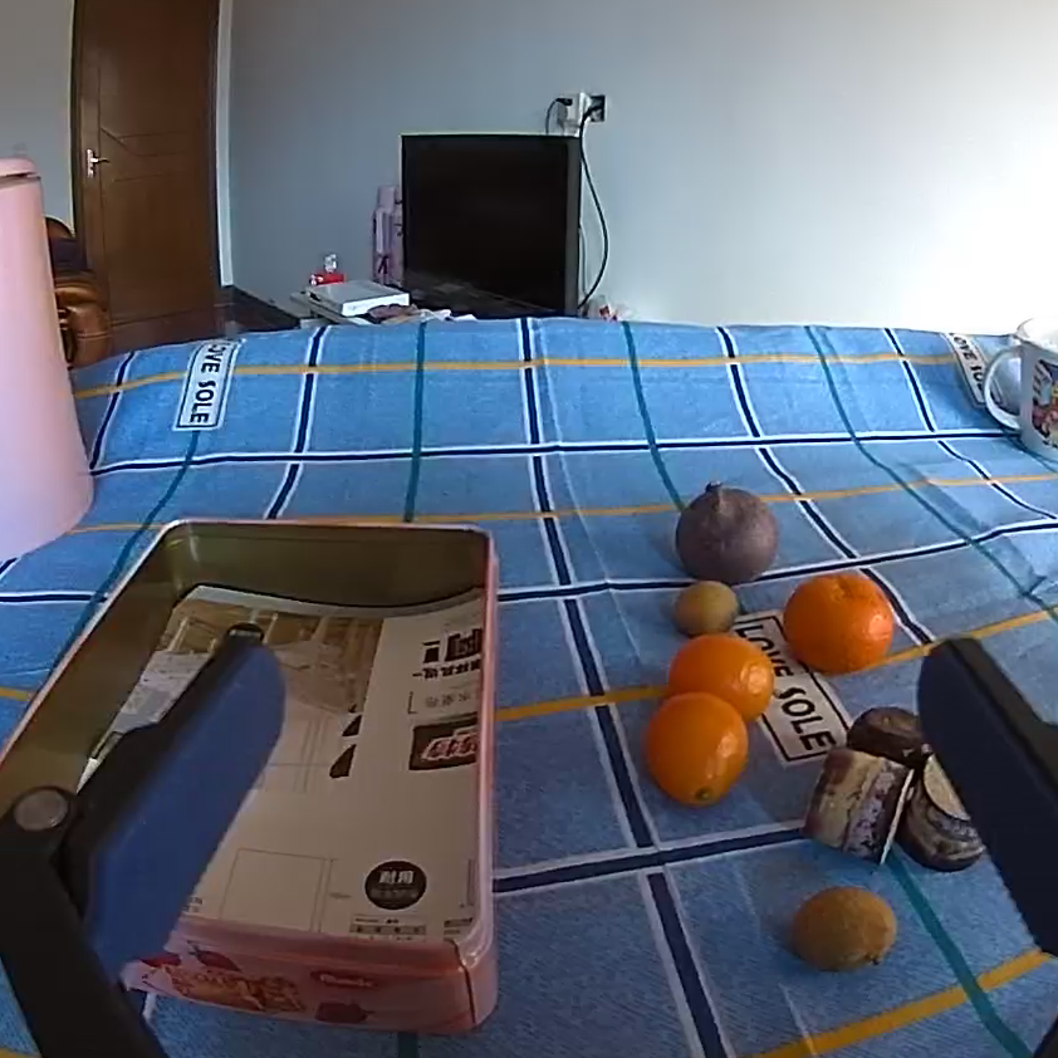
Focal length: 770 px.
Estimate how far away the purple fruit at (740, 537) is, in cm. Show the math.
Physical span ≈ 4.9 cm
Edge pixels: (677, 526), (778, 544)
Span in the image = sqrt((778 - 677)^2 + (544 - 526)^2) = 103 px
Distance = focal length * physical span / span in the image = 770 * 4.9 / 103 = 36.6 cm
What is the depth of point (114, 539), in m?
0.365
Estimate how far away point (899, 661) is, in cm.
31.0
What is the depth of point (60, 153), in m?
3.190
